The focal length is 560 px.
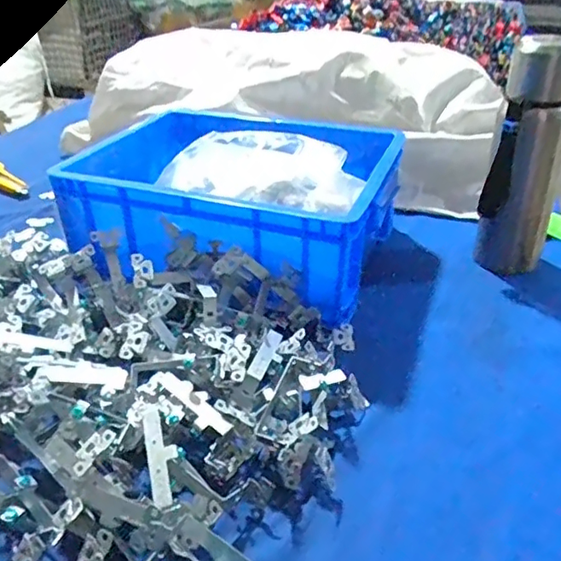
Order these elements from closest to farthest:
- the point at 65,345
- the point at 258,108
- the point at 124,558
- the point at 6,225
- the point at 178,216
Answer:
the point at 124,558
the point at 65,345
the point at 178,216
the point at 6,225
the point at 258,108

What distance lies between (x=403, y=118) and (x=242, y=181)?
0.301 meters

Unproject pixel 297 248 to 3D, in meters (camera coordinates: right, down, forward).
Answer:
(0.016, -0.030, 0.530)

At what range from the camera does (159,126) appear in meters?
0.774

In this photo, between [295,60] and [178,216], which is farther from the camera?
[295,60]

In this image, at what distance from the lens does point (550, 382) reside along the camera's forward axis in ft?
1.661

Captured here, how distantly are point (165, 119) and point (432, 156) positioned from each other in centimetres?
37.1

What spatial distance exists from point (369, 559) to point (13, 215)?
66.2 centimetres

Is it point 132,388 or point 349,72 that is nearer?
point 132,388

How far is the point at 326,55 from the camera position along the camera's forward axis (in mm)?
846

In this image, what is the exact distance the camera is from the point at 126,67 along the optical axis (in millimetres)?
890

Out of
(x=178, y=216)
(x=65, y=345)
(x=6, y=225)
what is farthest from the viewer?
(x=6, y=225)

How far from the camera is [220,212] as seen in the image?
0.541 metres

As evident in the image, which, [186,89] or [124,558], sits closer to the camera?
[124,558]

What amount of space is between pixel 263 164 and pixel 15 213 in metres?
0.382

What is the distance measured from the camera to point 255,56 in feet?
2.891

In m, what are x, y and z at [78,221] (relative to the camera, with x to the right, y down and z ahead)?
(-0.219, -0.064, 0.612)

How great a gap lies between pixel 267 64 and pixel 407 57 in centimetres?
21.4

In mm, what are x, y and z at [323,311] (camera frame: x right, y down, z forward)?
(43, 31, 559)

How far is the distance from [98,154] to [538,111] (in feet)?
1.753

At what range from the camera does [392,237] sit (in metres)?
0.713

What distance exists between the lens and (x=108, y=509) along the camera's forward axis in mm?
359

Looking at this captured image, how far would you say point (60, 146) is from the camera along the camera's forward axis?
96.8cm
